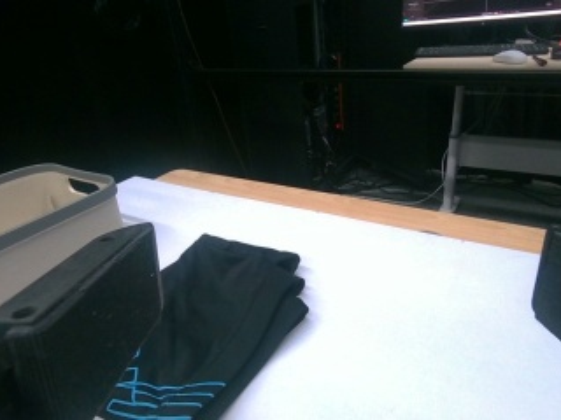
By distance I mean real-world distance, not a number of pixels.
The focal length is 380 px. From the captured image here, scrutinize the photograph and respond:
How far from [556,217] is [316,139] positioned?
1.25 meters

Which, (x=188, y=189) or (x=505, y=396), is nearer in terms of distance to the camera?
(x=505, y=396)

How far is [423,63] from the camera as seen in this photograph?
1.25 m

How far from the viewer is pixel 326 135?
2.23 m

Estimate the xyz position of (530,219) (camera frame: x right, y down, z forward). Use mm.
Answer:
(1160, 45, 1695)

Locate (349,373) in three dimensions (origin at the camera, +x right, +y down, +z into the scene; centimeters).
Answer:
(5.6, 13.2, 30.2)

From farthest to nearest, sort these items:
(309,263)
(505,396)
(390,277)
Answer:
(309,263), (390,277), (505,396)

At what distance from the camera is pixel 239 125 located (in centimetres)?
184.2

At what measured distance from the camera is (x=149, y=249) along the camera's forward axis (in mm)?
90

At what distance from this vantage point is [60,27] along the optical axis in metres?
1.05

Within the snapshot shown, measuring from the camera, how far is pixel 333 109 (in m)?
2.25

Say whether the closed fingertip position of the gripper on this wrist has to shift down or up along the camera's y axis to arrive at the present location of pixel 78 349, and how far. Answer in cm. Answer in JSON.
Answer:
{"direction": "down", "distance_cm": 1.7}

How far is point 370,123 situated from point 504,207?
2.780 feet

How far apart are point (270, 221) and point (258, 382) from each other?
0.890 ft

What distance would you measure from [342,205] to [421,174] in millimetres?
1640

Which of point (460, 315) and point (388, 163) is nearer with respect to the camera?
point (460, 315)

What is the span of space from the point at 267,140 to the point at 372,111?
68.3 centimetres

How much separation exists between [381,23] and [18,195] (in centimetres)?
194.8

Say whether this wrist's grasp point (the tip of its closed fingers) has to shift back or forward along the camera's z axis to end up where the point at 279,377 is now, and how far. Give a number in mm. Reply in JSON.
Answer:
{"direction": "forward", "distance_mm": 196}

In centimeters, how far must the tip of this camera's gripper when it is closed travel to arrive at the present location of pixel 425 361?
24.6

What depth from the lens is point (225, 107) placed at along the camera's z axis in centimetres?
172.3

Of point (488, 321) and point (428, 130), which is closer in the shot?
point (488, 321)

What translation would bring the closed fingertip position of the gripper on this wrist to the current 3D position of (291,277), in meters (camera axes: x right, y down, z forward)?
(-0.004, 0.060, 0.265)

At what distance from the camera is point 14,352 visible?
2.26 inches

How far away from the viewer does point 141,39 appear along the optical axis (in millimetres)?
1277

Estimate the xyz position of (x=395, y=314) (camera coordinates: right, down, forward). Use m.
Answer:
(0.109, 0.099, 0.355)

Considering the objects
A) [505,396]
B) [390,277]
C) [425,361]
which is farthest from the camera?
[390,277]
